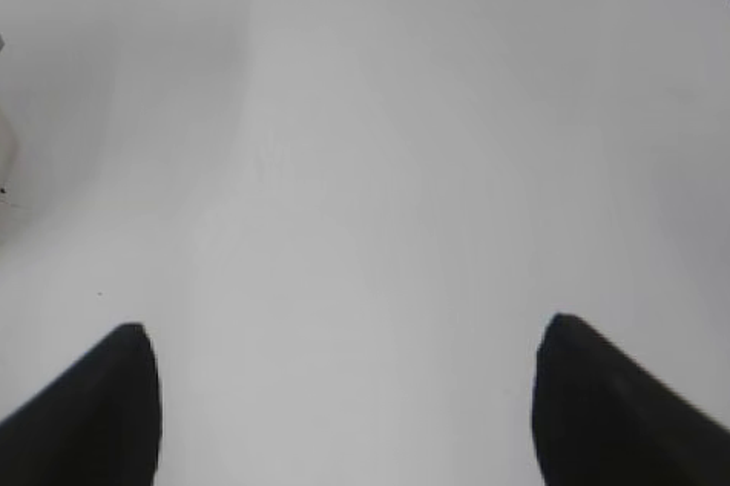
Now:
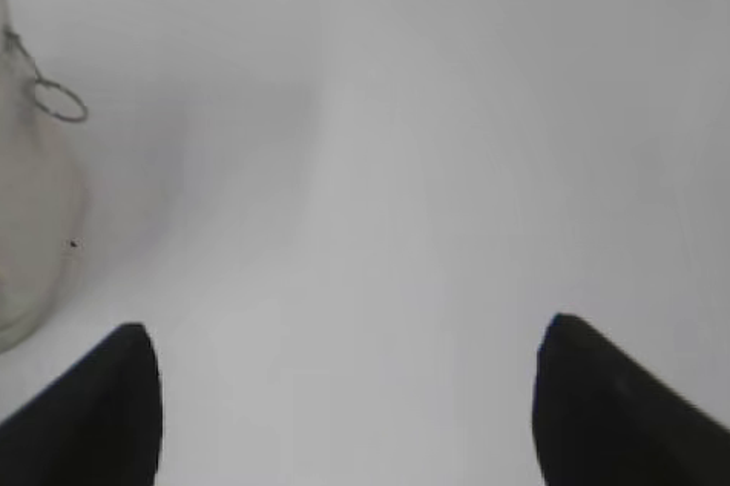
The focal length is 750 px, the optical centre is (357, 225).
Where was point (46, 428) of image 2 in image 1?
on the gripper
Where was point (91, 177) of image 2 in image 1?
[16, 130]
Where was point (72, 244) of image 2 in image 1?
[2, 190]
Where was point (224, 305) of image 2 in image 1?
[159, 240]
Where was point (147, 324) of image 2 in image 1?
[82, 263]
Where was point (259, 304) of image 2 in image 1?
[195, 236]
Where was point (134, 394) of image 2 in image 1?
on the gripper
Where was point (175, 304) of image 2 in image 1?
[109, 242]
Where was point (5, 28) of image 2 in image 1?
out of view
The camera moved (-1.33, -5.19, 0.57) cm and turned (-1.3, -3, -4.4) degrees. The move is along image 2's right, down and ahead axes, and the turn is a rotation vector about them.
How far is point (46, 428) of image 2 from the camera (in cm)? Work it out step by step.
Match in image 1: it moves with the camera, so can't triangulate
Depth by eye ~ 8.7 cm
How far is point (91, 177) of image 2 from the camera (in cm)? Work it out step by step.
Match in image 1: (16, 130)
Lens distortion: small
With the camera's turn undone = (16, 130) rotated by (1.3, 3, 4.4) degrees = (70, 91)
Disparity in y = 91 - 177 = -86 px
Pixels from centre = 91 - 225 = -134 px
Depth = (focal length * move down - pixels from centre * move ahead) / disparity = (750 * (-5.19) - (-134) * 0.57) / (-86) = (-3892.5 - (-76.38)) / (-86) = -3816.12 / (-86) = 44.4 cm
